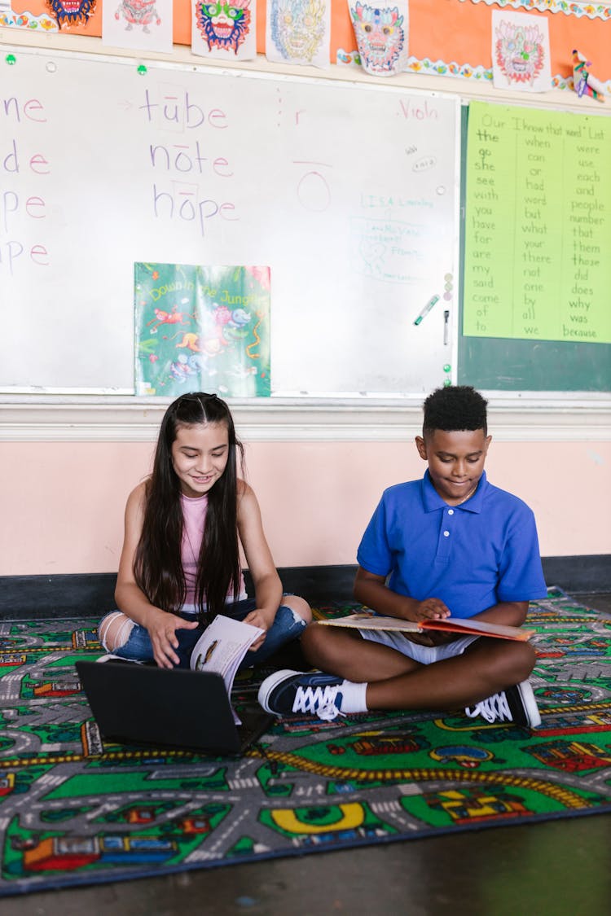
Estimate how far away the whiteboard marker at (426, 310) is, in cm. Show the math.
Opposite edges: (438, 294), (414, 325)
Real size parallel to the image plane: about 14.0 cm
Apparent size = sqrt((438 - 414)^2 + (325 - 294)^2) = 39 px
Focal length: about 820 px
Depth = focal length * real size / apparent size = 820 * 14.0 / 39 = 294.4 cm
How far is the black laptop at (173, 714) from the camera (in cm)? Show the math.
Opposite edges: (84, 693), (272, 719)
Real size parallel to the image plane: about 31.9 cm
Apparent size = sqrt((272 - 84)^2 + (719 - 693)^2) = 190 px
Depth = focal length * real size / apparent size = 820 * 31.9 / 190 = 137.7 cm
